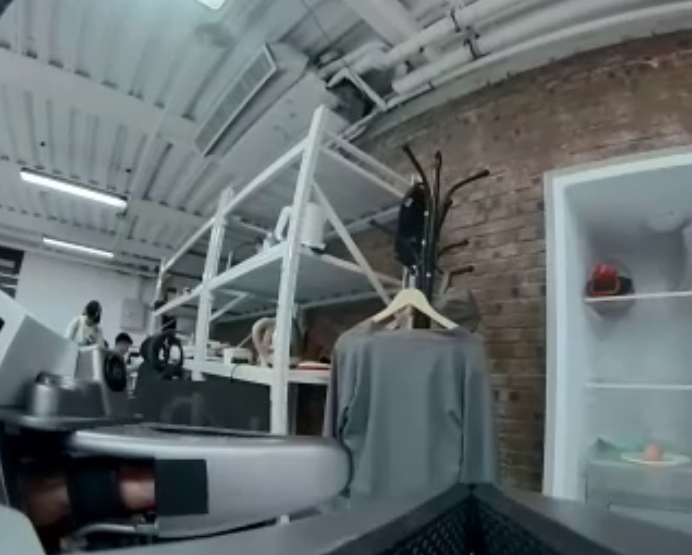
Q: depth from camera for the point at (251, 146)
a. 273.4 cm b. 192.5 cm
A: a.
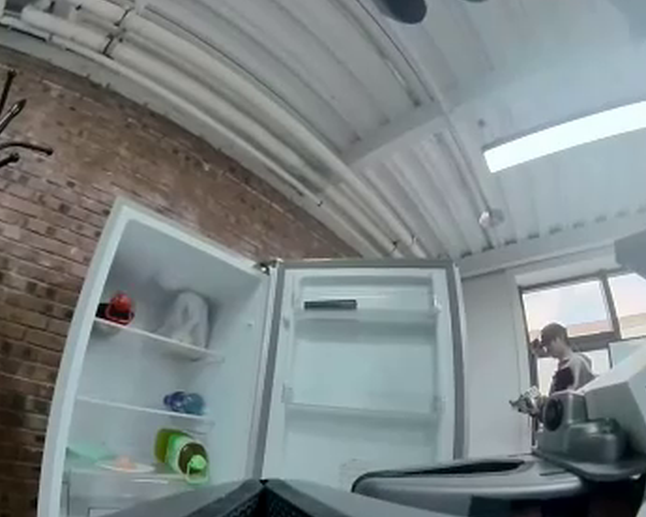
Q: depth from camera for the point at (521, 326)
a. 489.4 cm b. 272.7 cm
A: b.
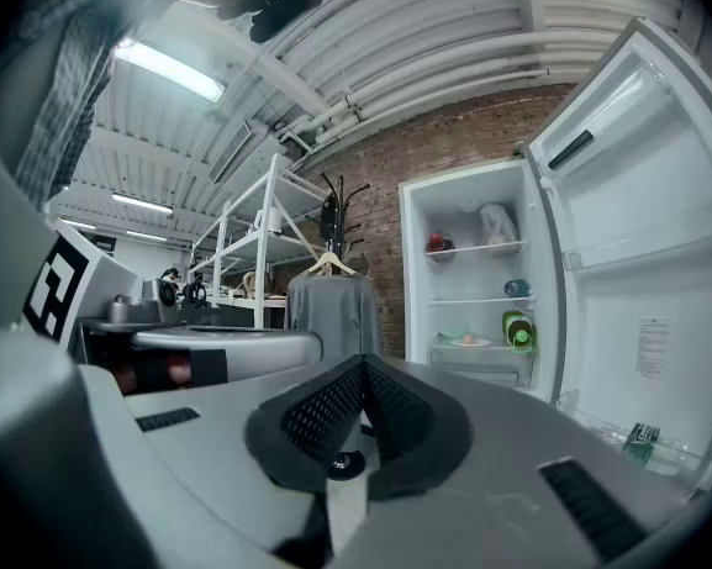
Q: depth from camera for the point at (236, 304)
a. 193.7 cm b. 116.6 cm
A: b.
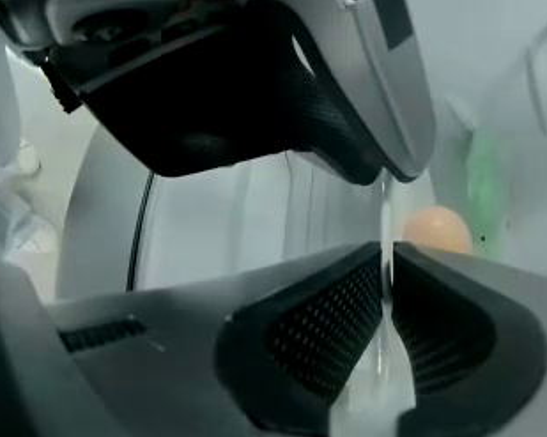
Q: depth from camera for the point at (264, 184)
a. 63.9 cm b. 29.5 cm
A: b.
